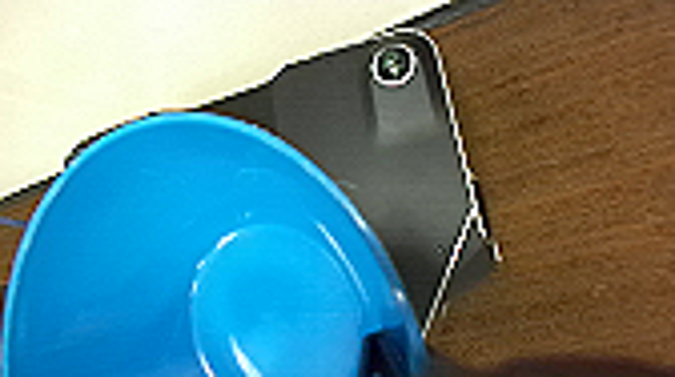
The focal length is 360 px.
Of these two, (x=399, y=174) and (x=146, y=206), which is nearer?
(x=146, y=206)

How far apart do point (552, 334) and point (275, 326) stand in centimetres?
65.0

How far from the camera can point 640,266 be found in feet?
1.816

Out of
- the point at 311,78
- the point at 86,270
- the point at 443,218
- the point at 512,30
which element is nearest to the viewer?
the point at 86,270

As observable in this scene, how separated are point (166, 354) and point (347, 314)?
0.309 feet

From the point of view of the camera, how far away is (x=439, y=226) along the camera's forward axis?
1.324 feet

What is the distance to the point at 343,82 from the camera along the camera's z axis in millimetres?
478

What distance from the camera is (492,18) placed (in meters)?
0.641

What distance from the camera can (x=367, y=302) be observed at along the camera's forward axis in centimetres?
13.7

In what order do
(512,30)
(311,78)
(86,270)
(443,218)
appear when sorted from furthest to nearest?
(512,30), (311,78), (443,218), (86,270)

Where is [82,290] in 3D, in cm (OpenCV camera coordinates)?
(-11.1, 4.5, 15.8)

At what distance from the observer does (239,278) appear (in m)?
0.180

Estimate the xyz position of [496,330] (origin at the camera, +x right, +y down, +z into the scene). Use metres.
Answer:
(0.281, 0.252, 0.640)

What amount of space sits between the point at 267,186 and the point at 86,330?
0.103 metres

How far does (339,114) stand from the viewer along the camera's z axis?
471 mm

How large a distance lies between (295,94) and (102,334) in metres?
0.394

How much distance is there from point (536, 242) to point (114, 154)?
609mm

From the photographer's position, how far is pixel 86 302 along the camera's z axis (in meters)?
0.159

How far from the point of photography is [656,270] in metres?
0.543

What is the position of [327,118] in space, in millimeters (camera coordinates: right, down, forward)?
(-12, -92, 477)

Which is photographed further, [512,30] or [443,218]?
[512,30]

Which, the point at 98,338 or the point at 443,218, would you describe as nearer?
the point at 98,338

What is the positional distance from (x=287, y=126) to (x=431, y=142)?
0.195 m
